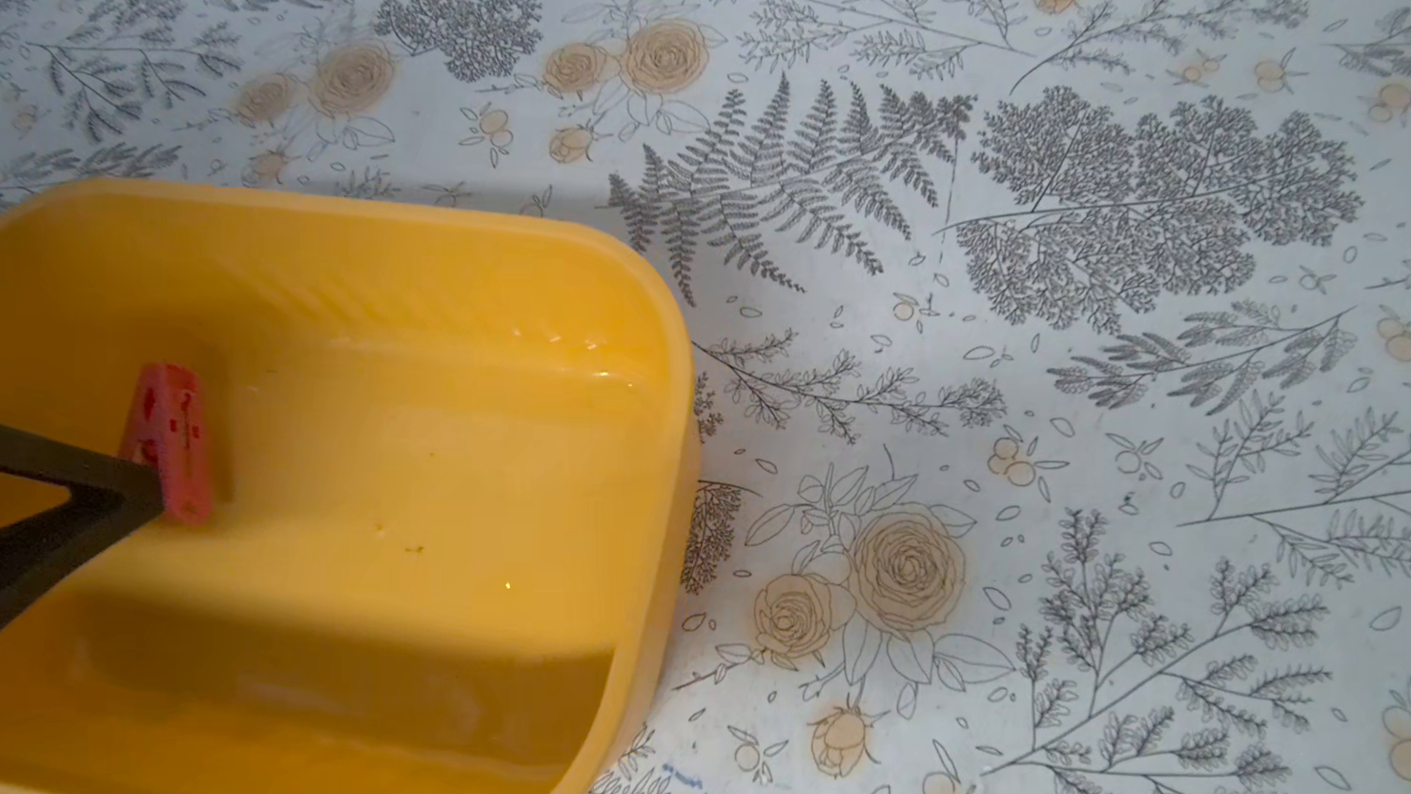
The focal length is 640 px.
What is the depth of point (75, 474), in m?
0.196
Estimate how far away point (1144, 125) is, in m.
0.263
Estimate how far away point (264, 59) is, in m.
0.309
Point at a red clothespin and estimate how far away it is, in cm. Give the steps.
Pixel: (162, 438)
Edges: (155, 363), (168, 517)
Size in pixels = √((168 − 155)² + (517 − 363)²) = 155 px
Physical size ≈ 5.5 cm
Depth = focal length × physical size / size in pixels = 640 × 5.5 / 155 = 22.7 cm
